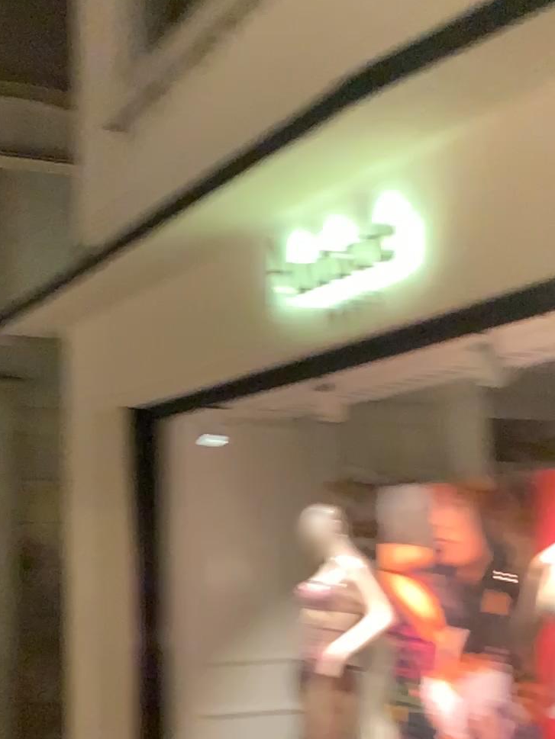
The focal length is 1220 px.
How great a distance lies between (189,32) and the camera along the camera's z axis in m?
5.01

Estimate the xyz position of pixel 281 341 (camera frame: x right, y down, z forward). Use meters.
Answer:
(0.01, -0.10, 4.22)

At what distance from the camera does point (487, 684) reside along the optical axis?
173 inches

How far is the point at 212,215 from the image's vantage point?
411 cm

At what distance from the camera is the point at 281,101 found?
166 inches

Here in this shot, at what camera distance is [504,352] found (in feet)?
11.7

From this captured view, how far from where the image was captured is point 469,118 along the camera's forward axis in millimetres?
3284

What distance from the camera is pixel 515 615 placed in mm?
4170

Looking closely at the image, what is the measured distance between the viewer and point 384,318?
3.77 meters

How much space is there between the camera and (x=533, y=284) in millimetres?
3241
